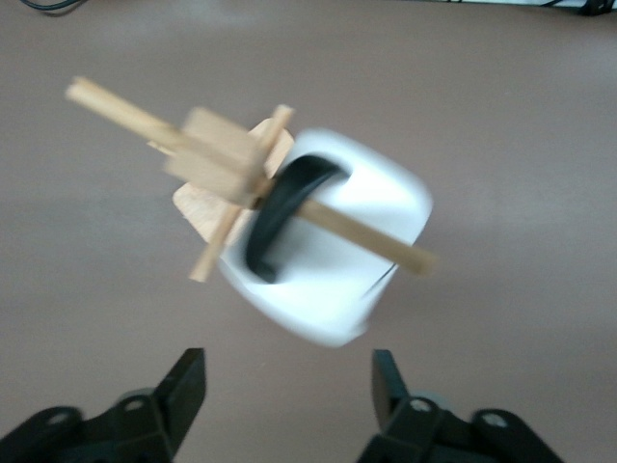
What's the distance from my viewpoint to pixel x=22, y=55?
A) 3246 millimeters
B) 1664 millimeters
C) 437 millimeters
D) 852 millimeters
C
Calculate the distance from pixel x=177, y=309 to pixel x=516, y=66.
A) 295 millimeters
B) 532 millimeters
B
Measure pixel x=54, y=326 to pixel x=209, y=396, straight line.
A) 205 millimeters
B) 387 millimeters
A
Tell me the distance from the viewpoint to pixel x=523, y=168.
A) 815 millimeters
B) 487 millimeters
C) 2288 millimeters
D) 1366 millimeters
B
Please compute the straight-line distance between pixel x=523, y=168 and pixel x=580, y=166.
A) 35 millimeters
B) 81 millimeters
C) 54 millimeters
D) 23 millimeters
B
